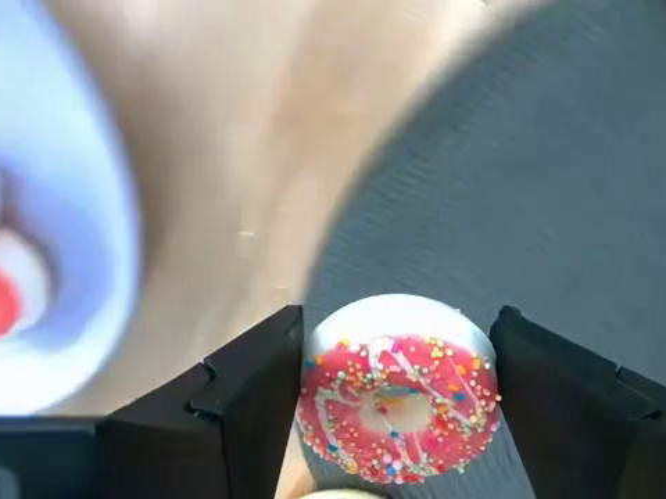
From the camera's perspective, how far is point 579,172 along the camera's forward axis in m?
0.154

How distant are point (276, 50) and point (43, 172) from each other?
92 millimetres

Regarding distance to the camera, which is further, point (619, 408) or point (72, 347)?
point (72, 347)

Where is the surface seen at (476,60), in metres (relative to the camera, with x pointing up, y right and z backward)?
(0.061, 0.047, -0.143)

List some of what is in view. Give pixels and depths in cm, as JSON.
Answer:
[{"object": "pink sprinkled donut", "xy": [397, 406], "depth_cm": 9.4}]

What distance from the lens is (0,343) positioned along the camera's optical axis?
0.617 feet

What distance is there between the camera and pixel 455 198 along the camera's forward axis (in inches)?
6.35

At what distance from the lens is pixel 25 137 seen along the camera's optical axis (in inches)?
6.22

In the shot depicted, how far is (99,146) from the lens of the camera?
146mm

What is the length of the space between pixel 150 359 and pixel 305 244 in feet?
0.299

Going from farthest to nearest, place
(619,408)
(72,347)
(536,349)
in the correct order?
(72,347) → (536,349) → (619,408)

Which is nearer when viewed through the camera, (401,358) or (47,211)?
(401,358)

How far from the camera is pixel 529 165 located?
0.154 metres

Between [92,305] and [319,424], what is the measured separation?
12.0 centimetres

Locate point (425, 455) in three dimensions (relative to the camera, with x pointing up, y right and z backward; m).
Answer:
(-0.045, 0.020, -0.096)

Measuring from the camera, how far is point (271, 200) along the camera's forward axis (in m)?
0.169

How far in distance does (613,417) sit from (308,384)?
0.058m

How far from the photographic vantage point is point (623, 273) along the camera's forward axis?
0.550 ft
